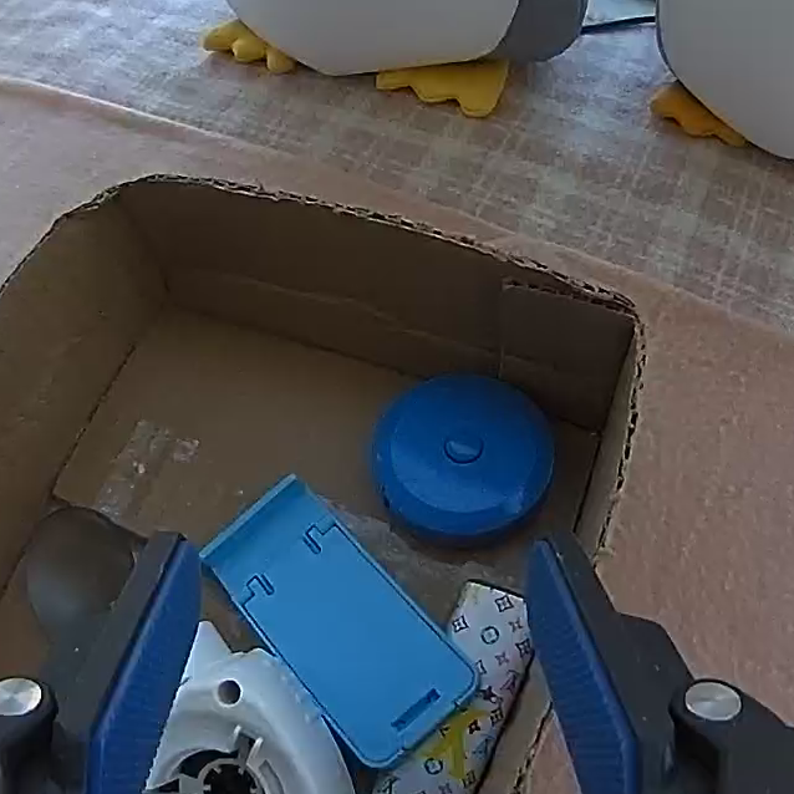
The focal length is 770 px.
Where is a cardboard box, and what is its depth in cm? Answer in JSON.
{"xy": [187, 344], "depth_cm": 25.3}
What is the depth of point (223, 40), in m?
0.35
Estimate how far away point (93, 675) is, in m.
0.08
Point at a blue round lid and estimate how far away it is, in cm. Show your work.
Location: (464, 451)
Endpoints: (372, 459), (553, 459)
Size in pixels = 553 − 372 = 181 px
Actual size ≈ 4.8 cm
Depth = focal length × actual size ÷ size in pixels = 770 × 4.8 ÷ 181 = 20.4 cm
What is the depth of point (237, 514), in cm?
21.7
